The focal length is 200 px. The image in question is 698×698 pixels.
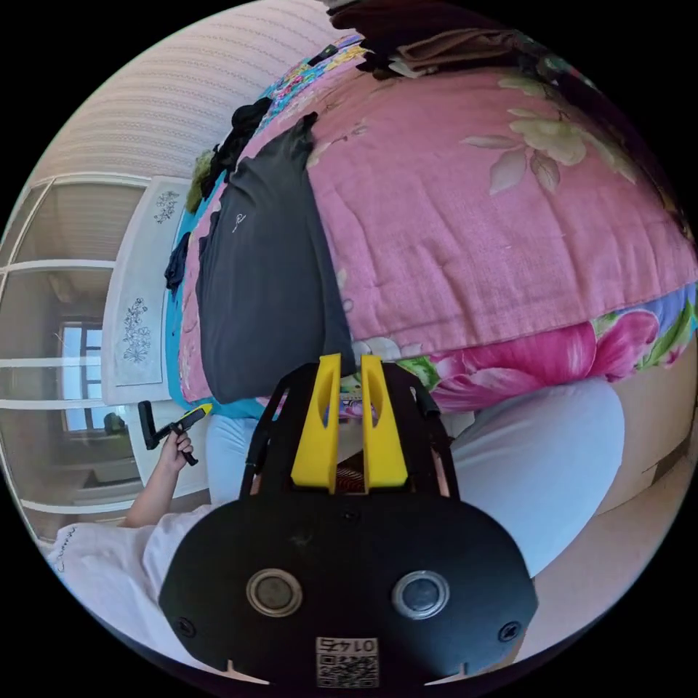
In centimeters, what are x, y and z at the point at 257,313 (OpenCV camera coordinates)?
(-13.7, -6.3, 28.6)

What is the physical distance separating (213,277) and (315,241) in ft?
1.324

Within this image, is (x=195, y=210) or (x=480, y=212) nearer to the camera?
(x=480, y=212)

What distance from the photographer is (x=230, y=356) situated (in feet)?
1.171

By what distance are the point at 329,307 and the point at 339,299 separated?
13 millimetres

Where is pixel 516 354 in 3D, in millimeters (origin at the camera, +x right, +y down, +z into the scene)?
(130, -1, 126)

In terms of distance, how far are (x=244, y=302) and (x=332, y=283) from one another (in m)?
0.202

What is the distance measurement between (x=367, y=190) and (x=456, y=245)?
118 mm

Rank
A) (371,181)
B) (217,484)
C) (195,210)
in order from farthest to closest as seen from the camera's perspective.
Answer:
(195,210) > (217,484) > (371,181)

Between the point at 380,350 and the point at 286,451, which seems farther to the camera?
the point at 380,350

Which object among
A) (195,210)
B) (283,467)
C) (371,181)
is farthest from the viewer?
(195,210)

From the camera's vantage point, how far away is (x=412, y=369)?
0.183m

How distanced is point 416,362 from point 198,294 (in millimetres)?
624

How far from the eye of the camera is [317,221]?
0.678 ft

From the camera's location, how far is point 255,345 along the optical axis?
0.973ft

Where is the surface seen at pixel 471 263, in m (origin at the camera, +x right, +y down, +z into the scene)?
(0.091, -0.068, 0.126)

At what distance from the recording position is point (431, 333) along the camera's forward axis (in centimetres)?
16.3

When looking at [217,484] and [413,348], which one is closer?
[413,348]

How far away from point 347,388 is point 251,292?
0.216 metres

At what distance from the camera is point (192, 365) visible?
57.1 cm

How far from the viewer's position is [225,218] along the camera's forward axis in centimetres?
45.0

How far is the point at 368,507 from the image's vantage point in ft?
0.150

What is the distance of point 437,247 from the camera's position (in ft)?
0.455
